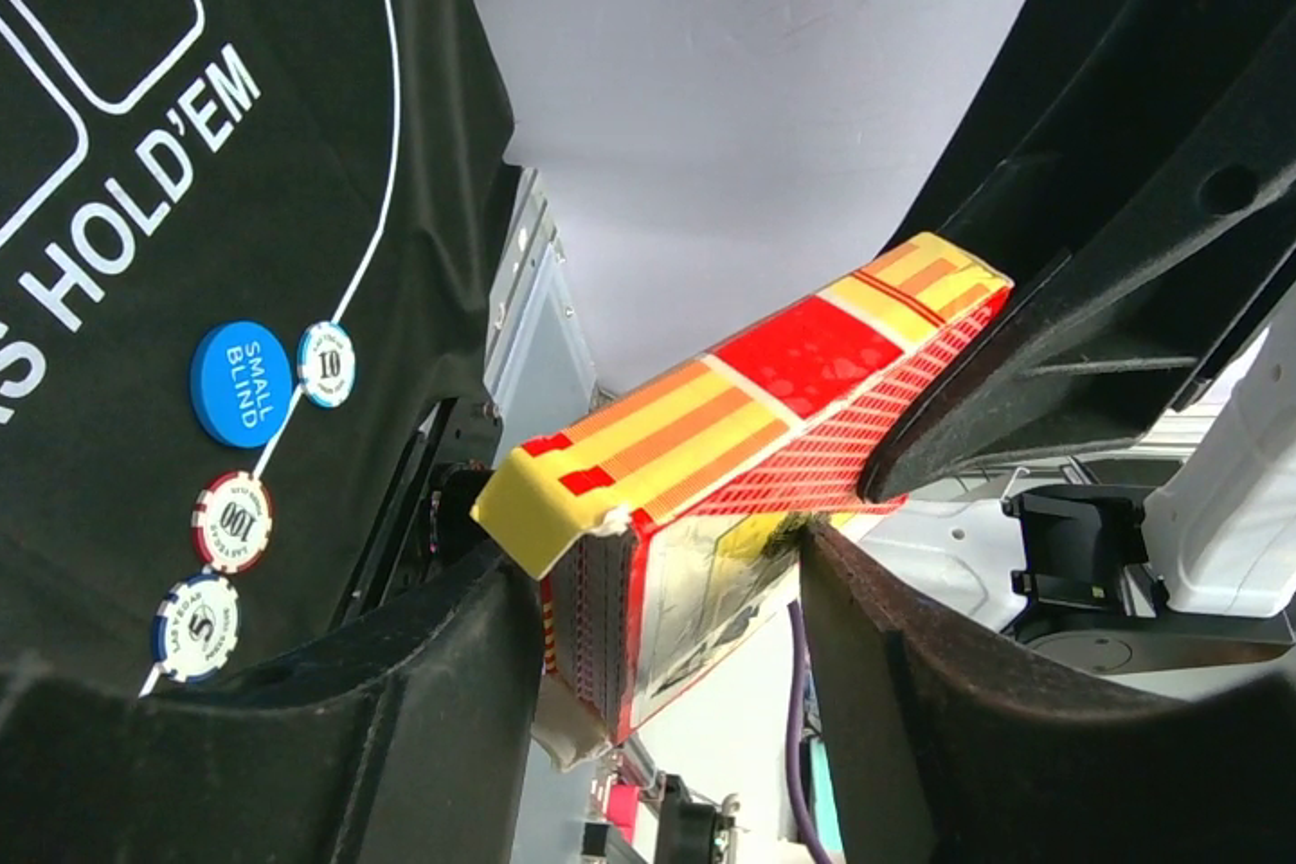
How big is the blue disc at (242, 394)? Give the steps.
Physical size: about 5.0 cm
Edge pixels: (242, 321), (242, 447)
Apparent size = 447 - 321 = 126 px
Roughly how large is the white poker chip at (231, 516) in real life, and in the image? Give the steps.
Physical size: about 3.9 cm
Edge pixels: (226, 474), (238, 571)
Apparent size = sqrt((238 - 226)^2 + (571 - 474)^2) = 98 px
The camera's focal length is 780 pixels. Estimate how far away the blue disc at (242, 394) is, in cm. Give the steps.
Depth = focal length * physical size / apparent size = 780 * 5.0 / 126 = 31.0 cm
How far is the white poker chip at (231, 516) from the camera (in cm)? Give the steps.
Depth = focal length * physical size / apparent size = 780 * 3.9 / 98 = 31.0 cm
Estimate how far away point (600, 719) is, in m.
0.134
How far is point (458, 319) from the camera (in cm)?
46.0
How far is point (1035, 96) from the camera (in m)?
0.155
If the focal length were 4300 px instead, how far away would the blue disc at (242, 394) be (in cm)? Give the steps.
Depth = focal length * physical size / apparent size = 4300 * 5.0 / 126 = 170.6 cm
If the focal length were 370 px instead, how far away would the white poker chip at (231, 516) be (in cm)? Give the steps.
Depth = focal length * physical size / apparent size = 370 * 3.9 / 98 = 14.7 cm
